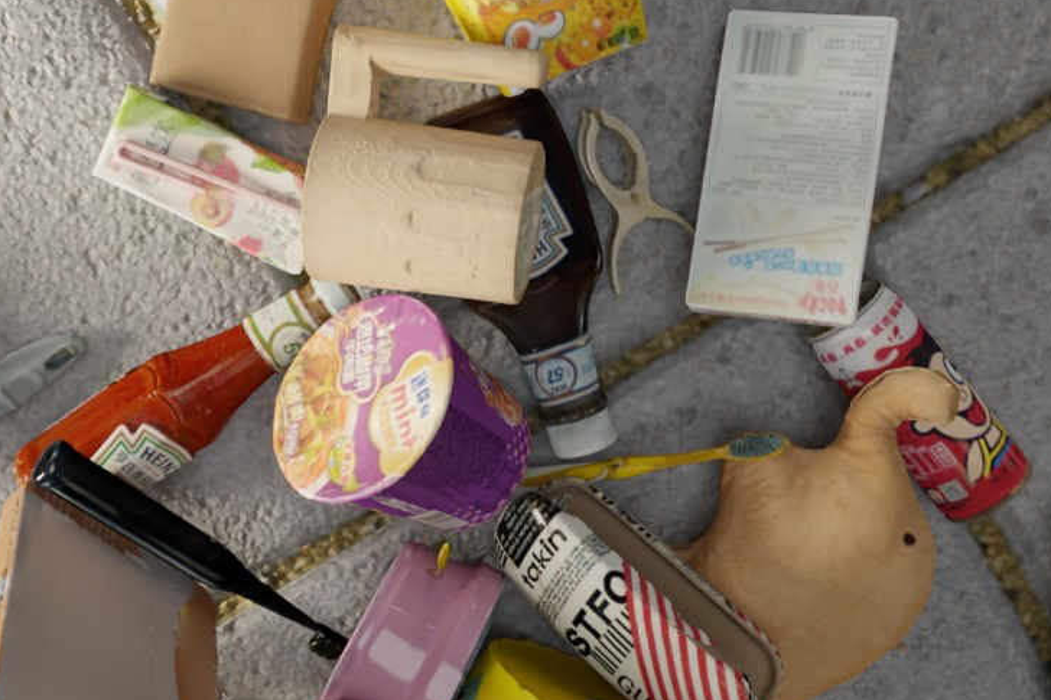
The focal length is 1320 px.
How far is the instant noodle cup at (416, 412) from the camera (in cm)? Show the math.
Opposite edges: (272, 425), (527, 425)
True size: about 13.2 cm
Size in pixels = 527 - 272 = 255 px
Distance from the camera = focal length * true size / size in pixels = 1320 * 13.2 / 255 = 68.3 cm
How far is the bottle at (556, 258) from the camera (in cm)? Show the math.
Opposite edges: (496, 95), (575, 459)
True size: about 19.9 cm
Size in pixels = sqrt((575 - 496)^2 + (459 - 95)^2) = 372 px
Distance from the camera = focal length * true size / size in pixels = 1320 * 19.9 / 372 = 70.6 cm
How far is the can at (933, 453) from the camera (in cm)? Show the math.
Opposite edges: (860, 292), (1019, 488)
True size: about 13.6 cm
Size in pixels = sqrt((1019 - 860)^2 + (488 - 292)^2) = 252 px
Distance from the camera = focal length * true size / size in pixels = 1320 * 13.6 / 252 = 71.2 cm
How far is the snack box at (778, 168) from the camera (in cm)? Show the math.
Opposite edges: (814, 14), (768, 319)
True size: about 15.8 cm
Size in pixels = sqrt((814 - 768)^2 + (319 - 14)^2) = 308 px
Distance from the camera = focal length * true size / size in pixels = 1320 * 15.8 / 308 = 67.7 cm
